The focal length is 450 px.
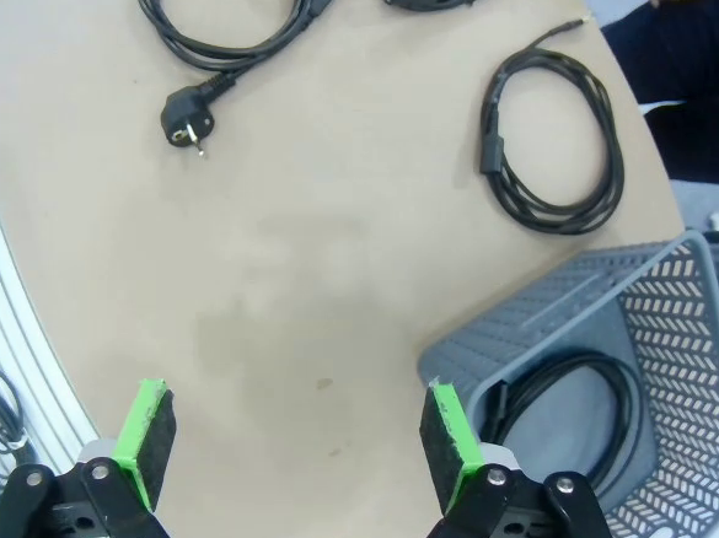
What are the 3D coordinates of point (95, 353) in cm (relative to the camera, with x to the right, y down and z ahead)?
(-20.9, 6.7, 30.7)

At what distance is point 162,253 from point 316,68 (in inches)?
7.39

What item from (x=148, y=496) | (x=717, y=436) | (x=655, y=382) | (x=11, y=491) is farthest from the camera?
(x=655, y=382)

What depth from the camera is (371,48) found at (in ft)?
1.107

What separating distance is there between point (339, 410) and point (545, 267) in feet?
0.692

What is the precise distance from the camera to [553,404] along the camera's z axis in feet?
1.205

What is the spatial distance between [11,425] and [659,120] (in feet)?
3.717

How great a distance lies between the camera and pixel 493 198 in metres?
0.356

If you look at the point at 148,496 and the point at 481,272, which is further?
the point at 481,272

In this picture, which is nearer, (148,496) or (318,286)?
(148,496)

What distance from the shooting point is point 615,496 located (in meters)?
0.385

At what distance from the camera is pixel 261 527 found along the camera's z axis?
0.331 m

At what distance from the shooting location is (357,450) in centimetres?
34.2

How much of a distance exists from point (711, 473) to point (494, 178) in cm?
37.0

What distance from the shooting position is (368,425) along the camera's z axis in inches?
13.51

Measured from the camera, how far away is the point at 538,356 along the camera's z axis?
0.357 metres

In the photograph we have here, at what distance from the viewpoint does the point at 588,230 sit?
36.3 centimetres

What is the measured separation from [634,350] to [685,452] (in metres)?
0.130

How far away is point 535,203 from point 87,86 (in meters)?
0.387

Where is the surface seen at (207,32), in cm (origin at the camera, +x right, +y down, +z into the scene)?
(-12.4, -19.3, 31.5)

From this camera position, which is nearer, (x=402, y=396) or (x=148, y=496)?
(x=148, y=496)

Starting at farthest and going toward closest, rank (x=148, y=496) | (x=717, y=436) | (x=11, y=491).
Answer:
1. (x=717, y=436)
2. (x=148, y=496)
3. (x=11, y=491)

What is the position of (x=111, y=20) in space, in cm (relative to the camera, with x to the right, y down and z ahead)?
(-21.3, -21.5, 30.0)
